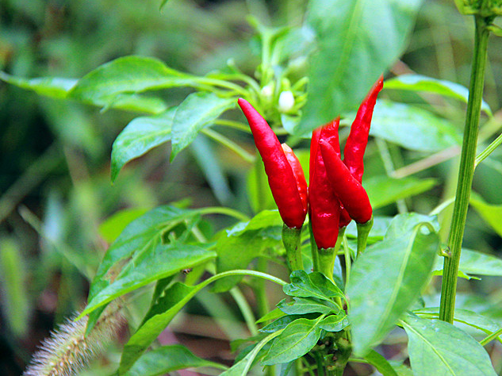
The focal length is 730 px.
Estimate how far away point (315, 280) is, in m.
0.262
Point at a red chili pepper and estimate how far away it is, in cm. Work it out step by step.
Pixel: (323, 189)
Endpoints: (323, 126), (324, 247)
Span in pixels = sqrt((324 - 323)^2 + (247 - 126)^2) = 121 px
Real span ≈ 4.4 cm
Depth = focal length * real span / span in pixels = 730 * 4.4 / 121 = 26.5 cm
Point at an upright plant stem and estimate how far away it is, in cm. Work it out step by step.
Pixel: (464, 172)
Endpoints: (445, 320), (483, 17)
Span in pixels = sqrt((483 - 445)^2 + (320 - 17)^2) = 305 px
Real span ≈ 10.7 cm
Depth = focal length * real span / span in pixels = 730 * 10.7 / 305 = 25.6 cm
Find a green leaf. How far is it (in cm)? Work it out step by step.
Pixel: (389, 278)
Endpoints: (354, 351), (423, 215)
Span in pixels = sqrt((423 - 354)^2 + (351 - 215)^2) = 153 px
Real span ≈ 4.7 cm
Depth = focal length * real span / span in pixels = 730 * 4.7 / 153 = 22.4 cm
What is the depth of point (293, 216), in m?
0.268
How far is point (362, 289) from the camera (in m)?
0.221
